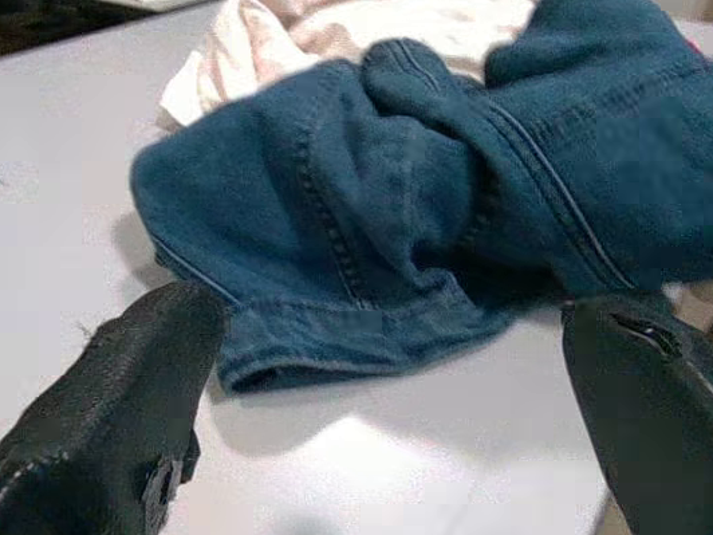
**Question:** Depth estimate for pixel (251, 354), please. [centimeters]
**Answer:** I'd estimate 21.4 cm.

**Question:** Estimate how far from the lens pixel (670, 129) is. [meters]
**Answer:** Roughly 0.236 m from the viewpoint.

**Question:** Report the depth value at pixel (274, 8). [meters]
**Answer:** The camera is 0.451 m from pixel (274, 8).

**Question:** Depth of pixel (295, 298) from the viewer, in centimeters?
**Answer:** Approximately 24.2 cm.

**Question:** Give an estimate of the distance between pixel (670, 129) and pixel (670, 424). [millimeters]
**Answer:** roughly 206 mm

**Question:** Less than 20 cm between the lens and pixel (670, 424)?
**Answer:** Yes

